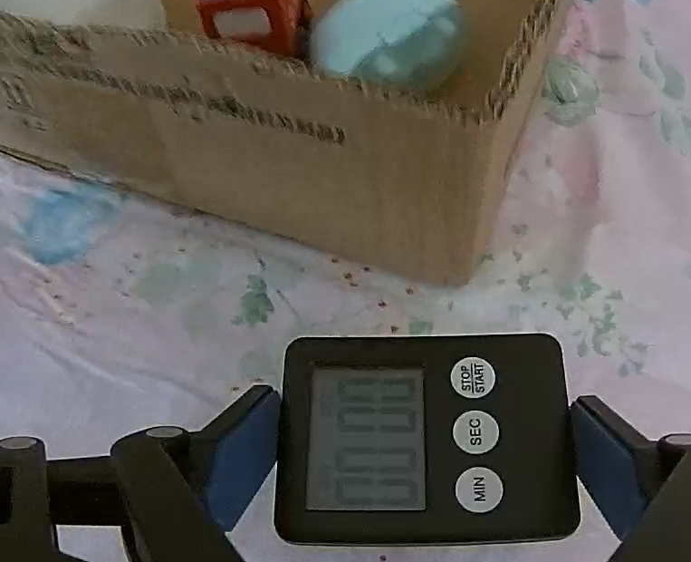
1. Measure the straight-line distance from the black digital timer at (x=427, y=437) to the pale blue case at (x=390, y=33). Report lengths in cm. Round it. Say it as you would aloud.
Fourteen centimetres.
2. From where this photo was taken, how far away is point (x=365, y=220) (cm)? Round it. Say it as you would aloud.
Nineteen centimetres.
3. What's the depth to the black digital timer at (x=427, y=437) (cm)? Round it. Say it as you would aloud.
Thirteen centimetres.
4. Work out how far the pale blue case at (x=390, y=33) is from the camera's viewpoint. Report lengths in cm. Round it. Say it as you would aloud.
Twenty-two centimetres.
5. Checking: how far is point (x=64, y=305) from my camera right now (cm)? Round it. Say it as you would aloud.
Twenty-two centimetres.
6. Relative to the camera, is point (x=496, y=321) nearer than point (x=571, y=102)? True or false?
True.
